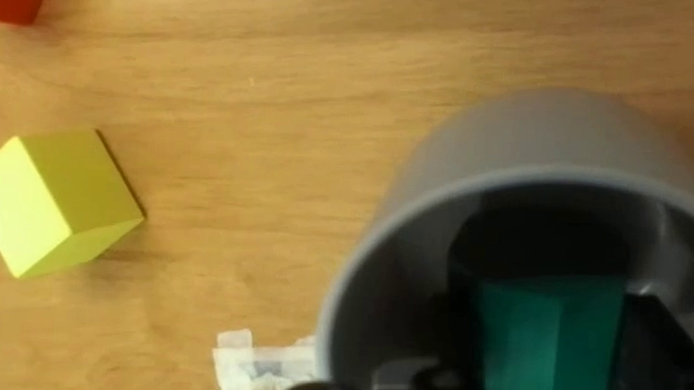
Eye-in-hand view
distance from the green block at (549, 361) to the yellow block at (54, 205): 0.152 metres
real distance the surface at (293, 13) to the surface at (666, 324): 0.136 metres
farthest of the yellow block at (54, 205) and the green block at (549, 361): The yellow block
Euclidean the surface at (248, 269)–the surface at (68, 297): 0.072 metres
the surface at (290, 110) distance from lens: 0.233 metres
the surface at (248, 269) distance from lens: 0.242 metres
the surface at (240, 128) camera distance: 0.240 metres
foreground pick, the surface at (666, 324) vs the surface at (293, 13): The surface at (666, 324)
